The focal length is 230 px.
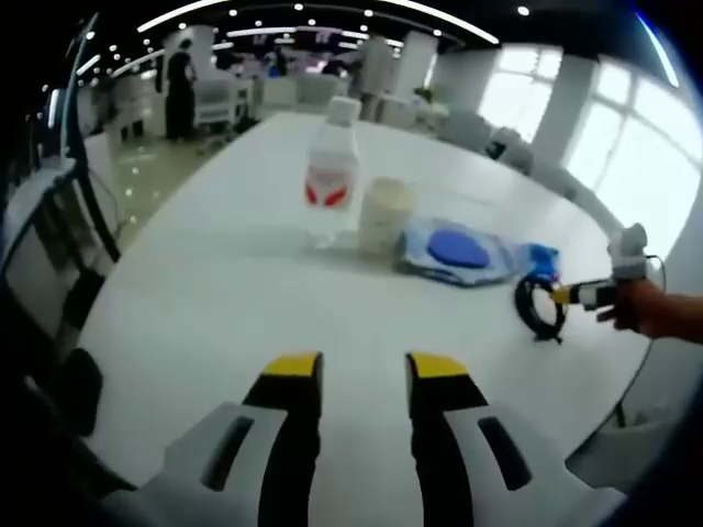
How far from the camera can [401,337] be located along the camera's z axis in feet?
0.72

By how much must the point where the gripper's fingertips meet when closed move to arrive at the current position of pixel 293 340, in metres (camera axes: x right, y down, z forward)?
(-0.057, 0.024, 0.068)

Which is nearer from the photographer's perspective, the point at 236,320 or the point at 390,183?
the point at 236,320

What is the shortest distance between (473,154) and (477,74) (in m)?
4.16

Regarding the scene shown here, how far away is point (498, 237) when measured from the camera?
0.37 m

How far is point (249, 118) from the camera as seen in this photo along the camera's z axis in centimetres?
247.9

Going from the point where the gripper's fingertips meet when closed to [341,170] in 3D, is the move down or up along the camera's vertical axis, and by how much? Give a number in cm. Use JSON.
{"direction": "up", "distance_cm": 13.4}

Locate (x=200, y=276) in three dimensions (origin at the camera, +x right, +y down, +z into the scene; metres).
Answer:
(-0.177, 0.020, 0.213)

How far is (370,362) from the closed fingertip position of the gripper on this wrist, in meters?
0.08

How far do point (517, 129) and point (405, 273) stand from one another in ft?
12.23

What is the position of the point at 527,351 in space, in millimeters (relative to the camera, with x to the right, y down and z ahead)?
(215, 122, 227)

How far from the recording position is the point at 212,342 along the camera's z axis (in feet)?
0.55

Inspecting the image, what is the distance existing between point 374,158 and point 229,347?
0.53 meters

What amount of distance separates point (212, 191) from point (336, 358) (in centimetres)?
33.5

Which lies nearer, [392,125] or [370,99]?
[370,99]

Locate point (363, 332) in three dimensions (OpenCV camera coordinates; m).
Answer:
(0.002, 0.071, 0.215)

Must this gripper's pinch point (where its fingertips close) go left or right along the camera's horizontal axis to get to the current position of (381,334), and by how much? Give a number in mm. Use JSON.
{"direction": "right", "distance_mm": 23}

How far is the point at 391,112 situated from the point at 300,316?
307.1 cm

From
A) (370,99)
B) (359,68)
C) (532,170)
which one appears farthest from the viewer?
(370,99)

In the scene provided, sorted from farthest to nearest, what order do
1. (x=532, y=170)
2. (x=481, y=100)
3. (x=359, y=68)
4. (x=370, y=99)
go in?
(x=481, y=100) > (x=370, y=99) > (x=359, y=68) > (x=532, y=170)

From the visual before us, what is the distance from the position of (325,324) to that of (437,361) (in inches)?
5.65

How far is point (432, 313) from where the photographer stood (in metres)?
0.25

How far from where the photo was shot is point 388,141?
2.364 ft

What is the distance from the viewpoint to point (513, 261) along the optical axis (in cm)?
32.4

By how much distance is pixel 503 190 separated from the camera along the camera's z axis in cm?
67.7

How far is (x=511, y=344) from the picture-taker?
0.23 metres

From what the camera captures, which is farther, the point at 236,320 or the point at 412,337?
the point at 412,337
